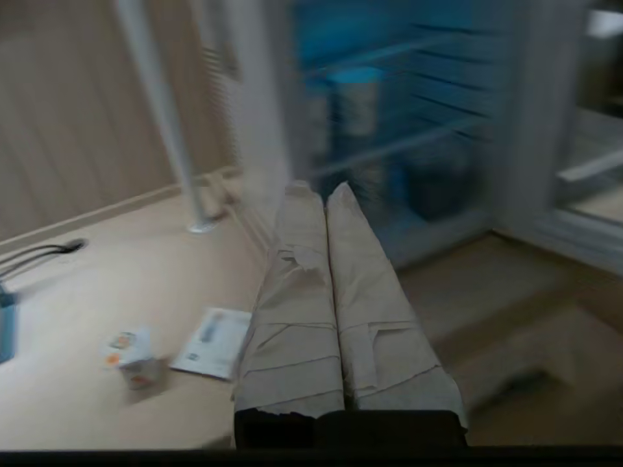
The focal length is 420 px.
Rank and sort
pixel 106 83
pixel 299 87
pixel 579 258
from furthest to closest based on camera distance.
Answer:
pixel 106 83
pixel 579 258
pixel 299 87

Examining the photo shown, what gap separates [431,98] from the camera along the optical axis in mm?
743

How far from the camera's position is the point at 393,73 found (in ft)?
2.45

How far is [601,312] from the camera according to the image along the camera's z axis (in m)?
1.16

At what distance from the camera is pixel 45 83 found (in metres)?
0.82

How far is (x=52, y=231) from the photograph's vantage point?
94.0 centimetres

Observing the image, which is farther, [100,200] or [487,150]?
[100,200]

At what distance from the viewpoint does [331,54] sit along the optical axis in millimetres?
690

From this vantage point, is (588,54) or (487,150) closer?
(588,54)

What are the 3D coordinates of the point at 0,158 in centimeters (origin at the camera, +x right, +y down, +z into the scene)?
(-65.3, -15.8, 84.6)

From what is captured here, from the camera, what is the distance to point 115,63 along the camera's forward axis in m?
0.86

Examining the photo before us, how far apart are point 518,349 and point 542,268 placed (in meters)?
0.31

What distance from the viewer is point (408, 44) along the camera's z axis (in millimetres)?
731

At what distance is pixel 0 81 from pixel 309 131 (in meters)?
0.69

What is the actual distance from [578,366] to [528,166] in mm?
700

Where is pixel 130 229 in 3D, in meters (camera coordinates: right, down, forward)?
(-0.409, -0.009, 0.927)

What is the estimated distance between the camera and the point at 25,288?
2.605 ft

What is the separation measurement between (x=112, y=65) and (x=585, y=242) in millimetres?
916

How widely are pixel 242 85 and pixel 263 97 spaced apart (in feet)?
0.27

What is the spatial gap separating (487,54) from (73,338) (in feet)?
2.52

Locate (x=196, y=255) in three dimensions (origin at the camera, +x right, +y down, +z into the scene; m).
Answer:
(-0.225, 0.043, 0.810)

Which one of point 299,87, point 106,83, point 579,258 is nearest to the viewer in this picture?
point 299,87

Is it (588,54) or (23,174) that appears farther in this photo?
(23,174)
